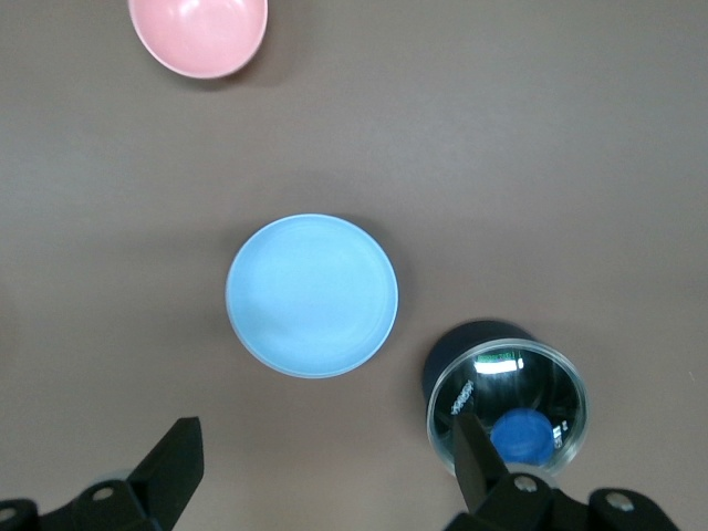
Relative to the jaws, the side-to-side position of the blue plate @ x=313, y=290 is 3.8 cm to the left.
